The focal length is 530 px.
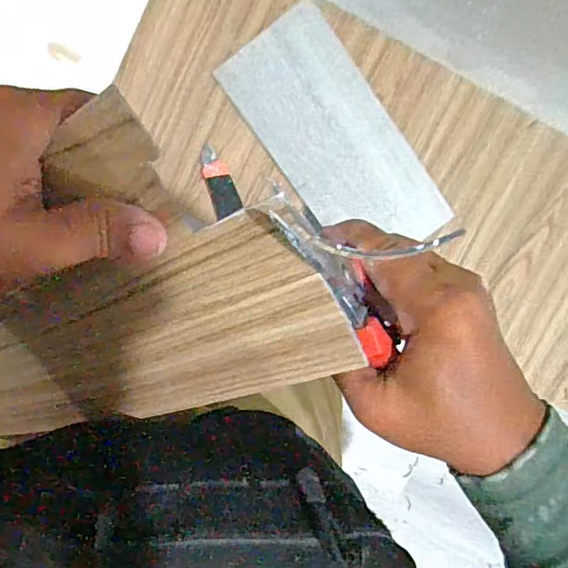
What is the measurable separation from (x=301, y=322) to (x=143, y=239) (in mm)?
77

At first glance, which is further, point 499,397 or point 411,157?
point 411,157

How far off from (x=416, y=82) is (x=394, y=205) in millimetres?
152

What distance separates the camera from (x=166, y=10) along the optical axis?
0.687 metres

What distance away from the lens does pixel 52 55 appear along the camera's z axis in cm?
68.6

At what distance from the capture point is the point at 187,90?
2.279 ft

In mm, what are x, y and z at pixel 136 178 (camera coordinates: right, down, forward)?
(-61, -42, 217)

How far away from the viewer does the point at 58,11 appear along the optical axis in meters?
0.685

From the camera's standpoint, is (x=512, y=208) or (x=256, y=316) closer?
(x=256, y=316)

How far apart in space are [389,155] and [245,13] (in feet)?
0.816

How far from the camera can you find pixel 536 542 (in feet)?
0.827

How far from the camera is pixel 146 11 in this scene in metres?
0.687

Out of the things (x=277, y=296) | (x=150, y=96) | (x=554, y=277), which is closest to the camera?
(x=277, y=296)

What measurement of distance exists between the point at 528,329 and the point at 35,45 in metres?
0.744

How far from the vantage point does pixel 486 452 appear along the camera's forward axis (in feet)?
0.806

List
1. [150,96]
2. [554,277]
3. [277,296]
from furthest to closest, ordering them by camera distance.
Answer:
[554,277]
[150,96]
[277,296]

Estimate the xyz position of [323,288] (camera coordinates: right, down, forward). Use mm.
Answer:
(15, 3, 226)

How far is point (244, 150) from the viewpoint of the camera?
705 millimetres

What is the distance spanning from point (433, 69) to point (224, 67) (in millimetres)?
259

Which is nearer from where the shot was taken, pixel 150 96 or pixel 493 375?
pixel 493 375

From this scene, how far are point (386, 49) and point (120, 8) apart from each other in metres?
0.332

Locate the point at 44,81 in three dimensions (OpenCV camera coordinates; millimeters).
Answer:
(-309, -255, 684)

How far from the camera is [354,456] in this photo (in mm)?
733
